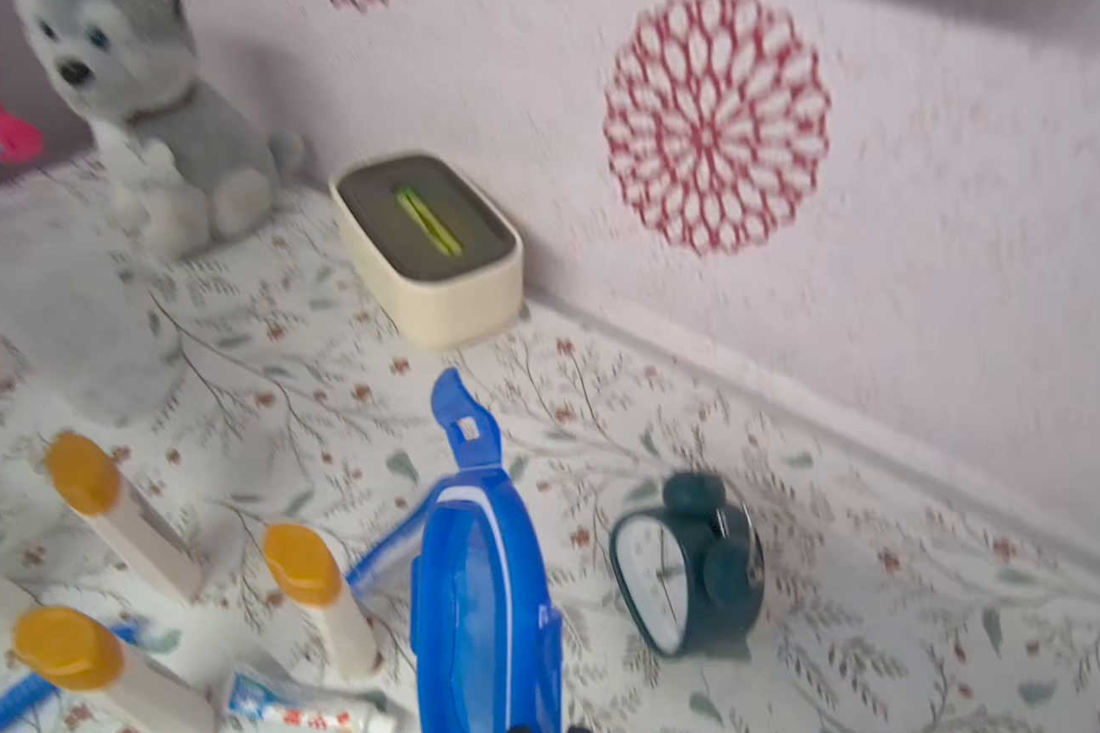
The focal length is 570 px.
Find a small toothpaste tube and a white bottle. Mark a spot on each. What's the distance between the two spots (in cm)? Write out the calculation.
Small toothpaste tube: pixel (277, 702), depth ≈ 33.0 cm
White bottle: pixel (86, 477), depth ≈ 27.3 cm
Offset in the image plane ≈ 14.2 cm
Depth offset = 33.0 - 27.3 = 5.7 cm
Total distance = √(offset in the image plane² + depth offset²) = √(14.2² + 5.7²) = 15.3 cm
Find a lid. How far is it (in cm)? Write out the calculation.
Location: (69, 649)
Edges: (17, 620), (117, 676)
Apparent size = √((117 - 17)² + (676 - 620)²) = 115 px
True size ≈ 4.4 cm
Distance = focal length × true size / apparent size = 570 × 4.4 / 115 = 21.8 cm
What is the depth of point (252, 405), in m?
0.46
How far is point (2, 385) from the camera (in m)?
0.46
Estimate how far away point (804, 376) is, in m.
0.51
